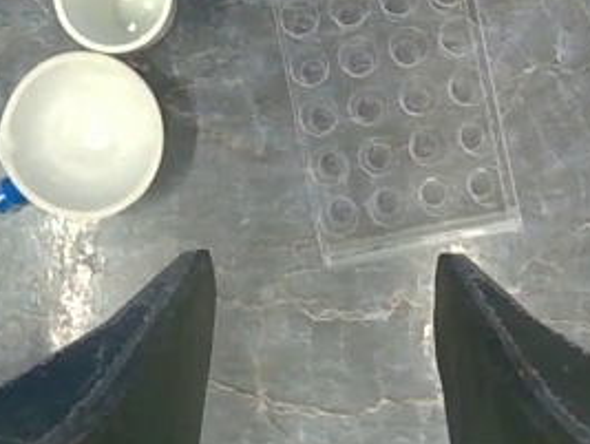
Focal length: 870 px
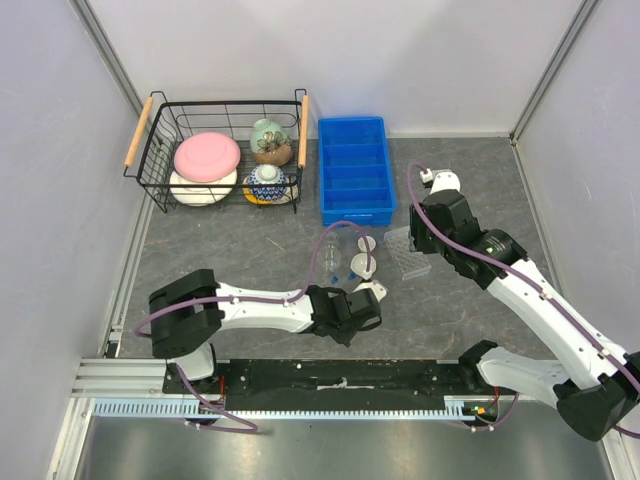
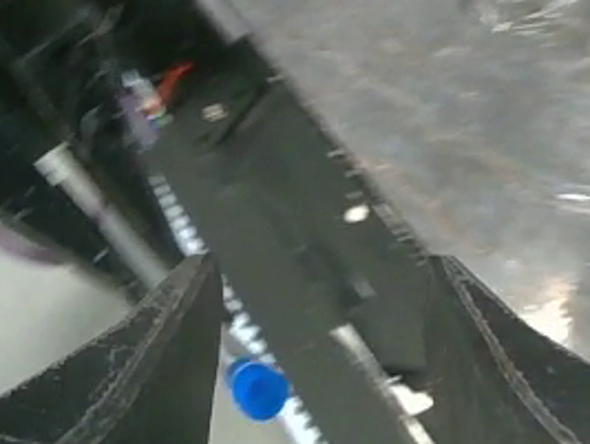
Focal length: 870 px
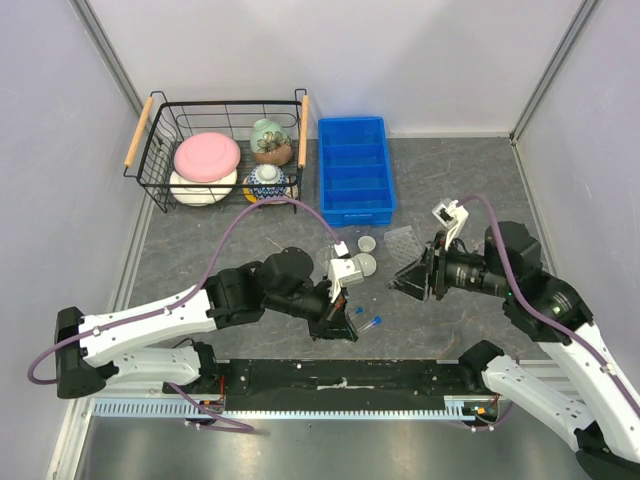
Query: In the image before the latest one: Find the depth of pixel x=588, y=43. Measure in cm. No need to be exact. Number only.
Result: 44
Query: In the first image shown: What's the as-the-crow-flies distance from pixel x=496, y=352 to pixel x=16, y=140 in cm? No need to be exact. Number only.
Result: 28
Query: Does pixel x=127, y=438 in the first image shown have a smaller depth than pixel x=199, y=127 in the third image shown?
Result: Yes.
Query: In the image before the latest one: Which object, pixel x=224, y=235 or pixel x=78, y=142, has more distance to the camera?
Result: pixel x=224, y=235
